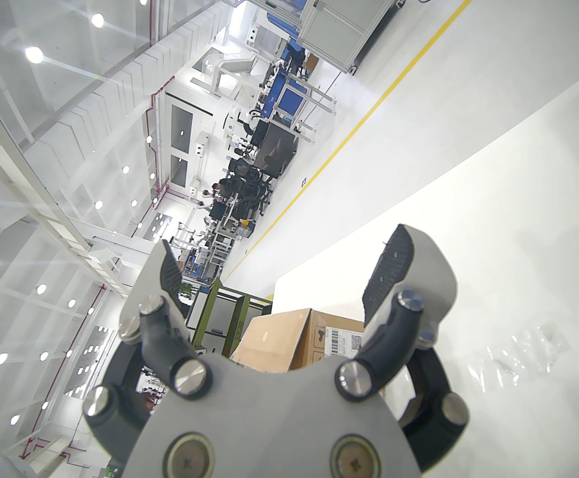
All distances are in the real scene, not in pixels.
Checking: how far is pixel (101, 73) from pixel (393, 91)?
~443.2 cm
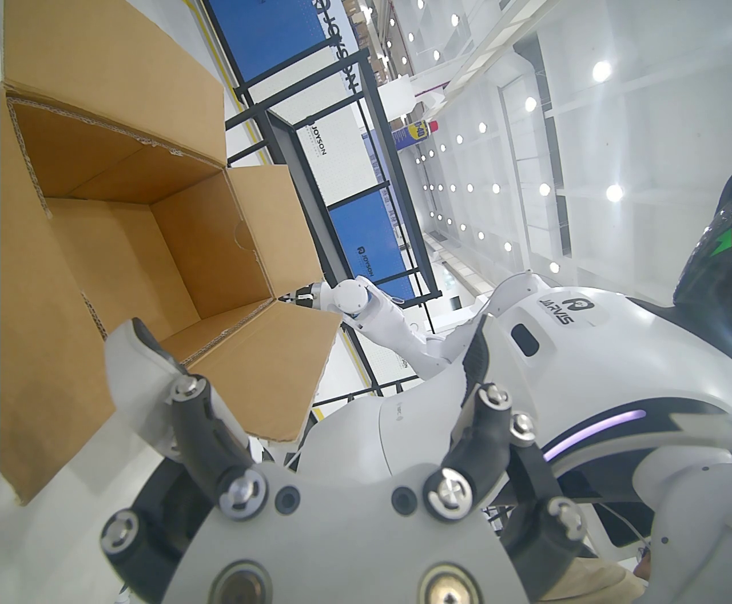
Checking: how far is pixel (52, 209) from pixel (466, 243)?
~714.7 cm
